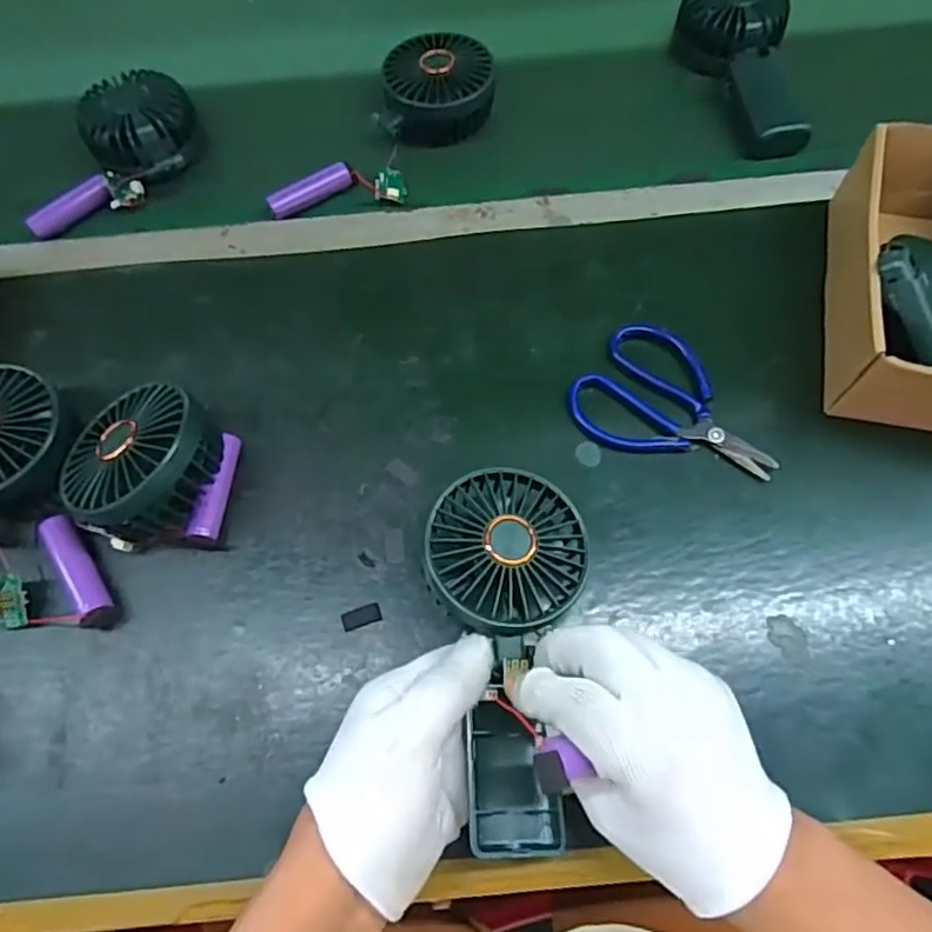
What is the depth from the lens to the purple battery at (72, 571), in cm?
38.9
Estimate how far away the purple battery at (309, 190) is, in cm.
50.8
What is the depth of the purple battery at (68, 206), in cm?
50.8
